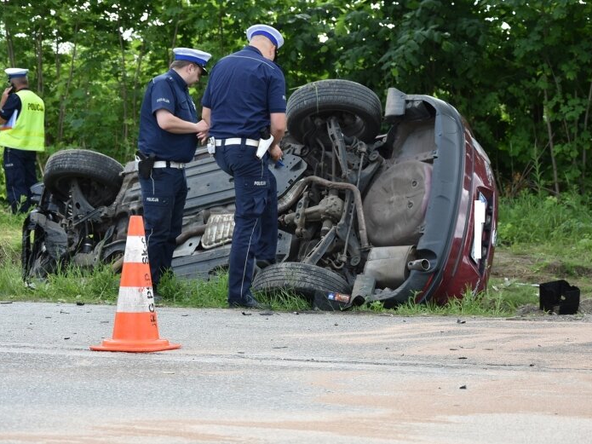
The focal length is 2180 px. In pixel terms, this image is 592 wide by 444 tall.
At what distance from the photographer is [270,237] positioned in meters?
14.9

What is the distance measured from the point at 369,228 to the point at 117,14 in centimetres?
1361

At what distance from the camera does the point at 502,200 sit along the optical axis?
81.4 feet

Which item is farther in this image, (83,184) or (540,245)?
(540,245)

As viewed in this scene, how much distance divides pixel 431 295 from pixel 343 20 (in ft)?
38.3

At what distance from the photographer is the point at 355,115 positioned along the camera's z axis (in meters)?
15.7

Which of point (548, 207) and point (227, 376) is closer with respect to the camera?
point (227, 376)

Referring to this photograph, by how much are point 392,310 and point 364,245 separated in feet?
3.81

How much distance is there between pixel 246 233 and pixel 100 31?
14.0 meters

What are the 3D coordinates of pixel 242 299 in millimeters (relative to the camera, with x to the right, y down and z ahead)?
(-348, 503, 14128)

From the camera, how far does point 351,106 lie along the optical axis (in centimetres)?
1548

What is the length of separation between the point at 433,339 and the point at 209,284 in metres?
4.44

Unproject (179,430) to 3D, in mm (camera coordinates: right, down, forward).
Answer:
(-356, 636, 6635)

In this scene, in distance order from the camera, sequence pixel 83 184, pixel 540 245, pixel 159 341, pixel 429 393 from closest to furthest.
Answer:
pixel 429 393, pixel 159 341, pixel 83 184, pixel 540 245

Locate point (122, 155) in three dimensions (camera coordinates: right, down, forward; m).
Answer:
(-2.20, -0.84, 27.53)

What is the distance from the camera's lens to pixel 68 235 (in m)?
17.4

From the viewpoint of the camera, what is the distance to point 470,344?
10667mm

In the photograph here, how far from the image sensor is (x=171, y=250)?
15.4m

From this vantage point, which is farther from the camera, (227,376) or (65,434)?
(227,376)

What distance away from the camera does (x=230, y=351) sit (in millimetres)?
10120

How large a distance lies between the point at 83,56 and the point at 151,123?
43.2 feet

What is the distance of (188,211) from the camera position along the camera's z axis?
16.7 metres

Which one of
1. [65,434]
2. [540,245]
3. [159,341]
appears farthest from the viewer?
[540,245]
